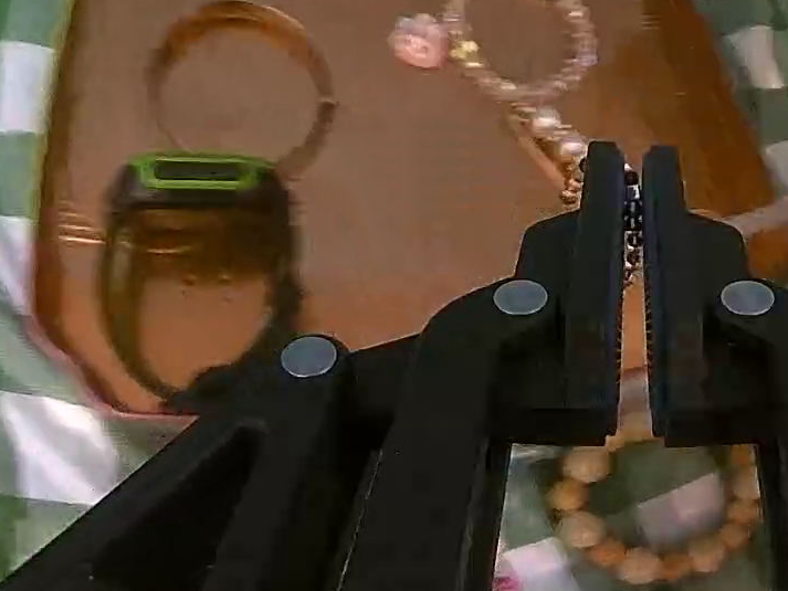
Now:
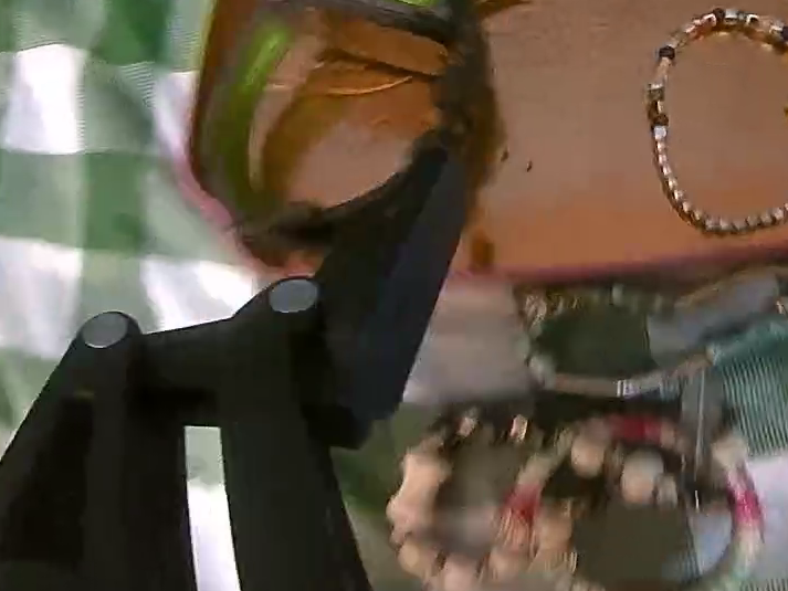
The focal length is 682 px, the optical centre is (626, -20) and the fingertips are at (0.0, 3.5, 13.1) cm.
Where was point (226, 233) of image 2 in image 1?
[76, 379]
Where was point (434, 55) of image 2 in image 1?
[249, 239]
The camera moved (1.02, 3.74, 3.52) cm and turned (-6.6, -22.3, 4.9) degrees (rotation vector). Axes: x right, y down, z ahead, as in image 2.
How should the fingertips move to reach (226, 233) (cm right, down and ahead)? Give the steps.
In image 1: (76, 379)
Lens distortion: too large to triangulate
Depth: about 12.2 cm
Right of the camera: about -8.7 cm
Down from the camera: about 5.5 cm
From the fingertips = (right, down, depth) - fingertips = (-8.7, 5.5, 12.2) - (0.0, 3.5, 13.1) = (-8.7, 2.0, -0.9) cm
Would the fingertips close on that exact spot? no
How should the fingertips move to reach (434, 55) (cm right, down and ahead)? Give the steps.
In image 1: (249, 239)
Lens distortion: too large to triangulate
Depth: about 16.0 cm
Right of the camera = (x - centre x) * depth / focal length = (434 - 626) * 16.0 / 682 = -4.5 cm
Down from the camera = (y - centre y) * depth / focal length = (55 - (-20)) * 16.0 / 682 = 1.8 cm
From the fingertips = (right, down, depth) - fingertips = (-4.5, 1.8, 16.0) - (0.0, 3.5, 13.1) = (-4.5, -1.7, 2.9) cm
Would the fingertips close on that exact spot? no
